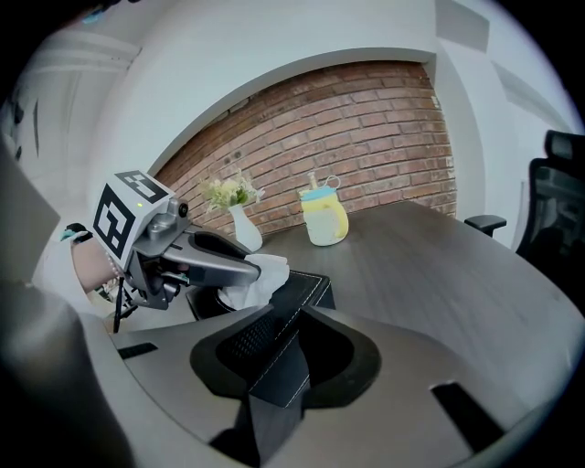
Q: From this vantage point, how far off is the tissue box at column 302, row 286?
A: 14.2 centimeters
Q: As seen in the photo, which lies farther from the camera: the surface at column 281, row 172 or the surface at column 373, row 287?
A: The surface at column 281, row 172
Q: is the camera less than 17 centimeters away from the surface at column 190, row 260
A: Yes
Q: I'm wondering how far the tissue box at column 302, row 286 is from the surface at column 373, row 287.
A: 15.7 centimeters
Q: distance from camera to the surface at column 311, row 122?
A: 49.8 centimeters
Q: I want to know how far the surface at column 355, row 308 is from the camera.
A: 19.2 centimeters
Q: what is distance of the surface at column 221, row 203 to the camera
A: 51.1 centimeters
